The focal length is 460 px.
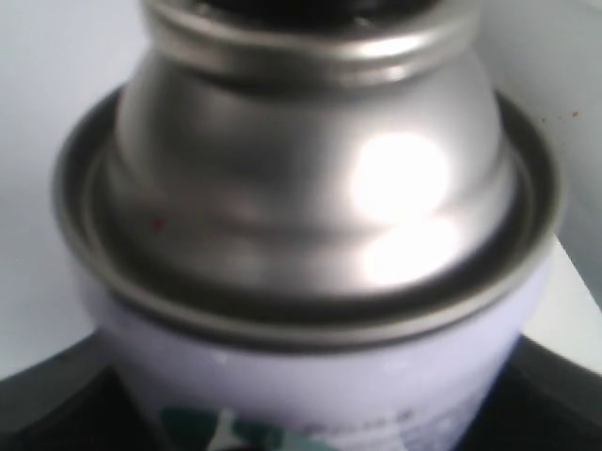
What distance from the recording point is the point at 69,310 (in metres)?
0.223

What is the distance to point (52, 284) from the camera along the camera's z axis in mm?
225

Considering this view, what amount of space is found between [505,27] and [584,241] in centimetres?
22.1

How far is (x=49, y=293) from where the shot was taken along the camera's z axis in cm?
22.2

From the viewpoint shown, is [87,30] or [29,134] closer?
[29,134]

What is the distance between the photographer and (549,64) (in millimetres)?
434

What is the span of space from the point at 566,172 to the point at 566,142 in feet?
0.095

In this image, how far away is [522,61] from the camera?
453 mm

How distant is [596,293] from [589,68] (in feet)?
0.686

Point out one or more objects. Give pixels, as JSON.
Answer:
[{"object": "nozzle", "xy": [301, 7]}]

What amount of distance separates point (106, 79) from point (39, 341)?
0.158 meters

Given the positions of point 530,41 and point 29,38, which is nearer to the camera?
point 29,38

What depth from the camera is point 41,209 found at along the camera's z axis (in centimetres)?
23.8

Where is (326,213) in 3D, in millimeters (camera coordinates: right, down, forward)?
(12, 3, 213)

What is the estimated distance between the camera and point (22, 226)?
0.231m

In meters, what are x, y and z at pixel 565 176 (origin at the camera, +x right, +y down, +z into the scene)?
(0.254, -0.029, 0.448)

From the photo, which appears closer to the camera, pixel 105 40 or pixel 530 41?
pixel 105 40

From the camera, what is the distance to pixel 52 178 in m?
0.247
